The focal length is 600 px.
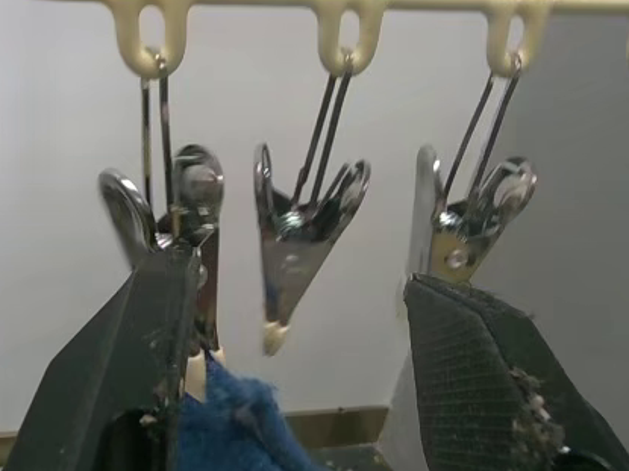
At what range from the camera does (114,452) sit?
6.2 cm

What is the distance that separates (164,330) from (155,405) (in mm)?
11

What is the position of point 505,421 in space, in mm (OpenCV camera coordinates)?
(22, 22, 72)

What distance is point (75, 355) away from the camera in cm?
7.1

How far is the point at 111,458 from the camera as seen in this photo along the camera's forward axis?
6.1 cm

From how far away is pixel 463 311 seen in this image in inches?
3.45

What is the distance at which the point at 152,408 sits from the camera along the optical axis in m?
0.063

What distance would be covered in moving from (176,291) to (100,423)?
23mm

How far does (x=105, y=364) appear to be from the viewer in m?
0.067

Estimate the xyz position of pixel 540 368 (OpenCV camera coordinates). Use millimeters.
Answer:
(27, 16, 75)

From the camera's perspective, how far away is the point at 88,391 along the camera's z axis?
6.4 centimetres

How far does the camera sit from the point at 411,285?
0.358 ft

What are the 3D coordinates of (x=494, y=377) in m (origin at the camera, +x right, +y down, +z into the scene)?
(0.022, 0.018, 0.076)

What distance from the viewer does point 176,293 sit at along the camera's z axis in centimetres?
8.0
